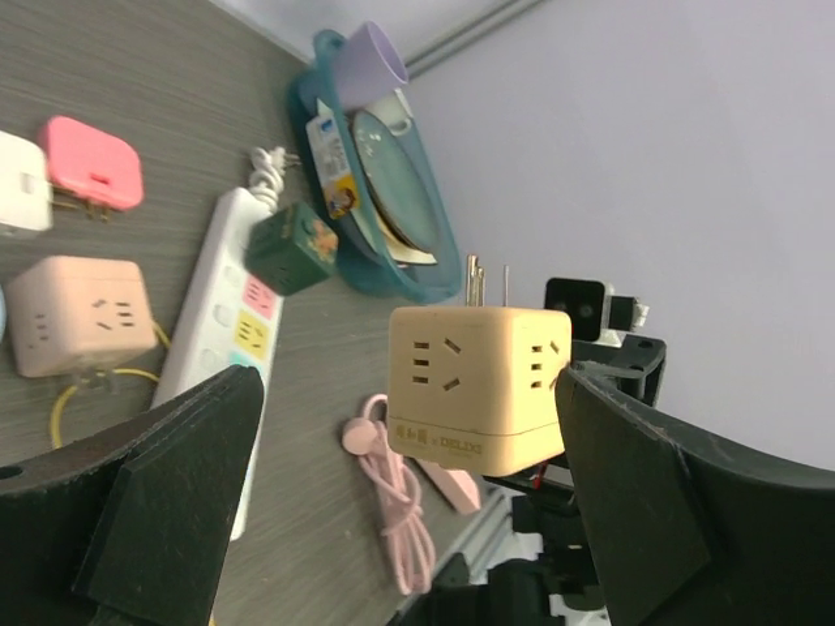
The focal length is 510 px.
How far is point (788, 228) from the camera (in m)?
0.664
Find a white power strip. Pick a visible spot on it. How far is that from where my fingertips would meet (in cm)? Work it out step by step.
Where the fingertips would meet: pixel (407, 378), depth ≈ 14.9 cm
White power strip: pixel (230, 316), depth ≈ 40.7 cm
Forward = object depth - fingertip depth = 40.7 - 14.9 = 25.8 cm
Right of the fingertips ≈ -14.7 cm
Down from the fingertips ≈ -1.8 cm
Straight-line distance = sqrt(forward^2 + right^2 + down^2) = sqrt(25.8^2 + (-14.7)^2 + (-1.8)^2) = 29.7 cm
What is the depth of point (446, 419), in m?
0.177
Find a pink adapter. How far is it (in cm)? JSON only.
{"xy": [94, 166], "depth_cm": 36.4}
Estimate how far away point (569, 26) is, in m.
0.778
